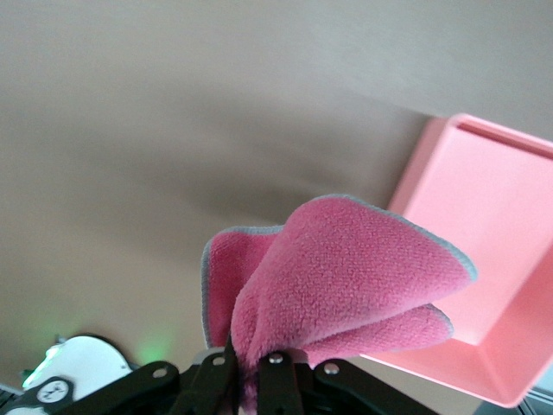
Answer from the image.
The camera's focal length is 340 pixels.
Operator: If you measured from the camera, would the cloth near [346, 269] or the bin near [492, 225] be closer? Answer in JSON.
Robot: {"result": "cloth"}
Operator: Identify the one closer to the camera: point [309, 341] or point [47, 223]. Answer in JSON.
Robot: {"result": "point [309, 341]"}
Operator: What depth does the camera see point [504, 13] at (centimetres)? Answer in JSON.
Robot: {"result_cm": 37.4}
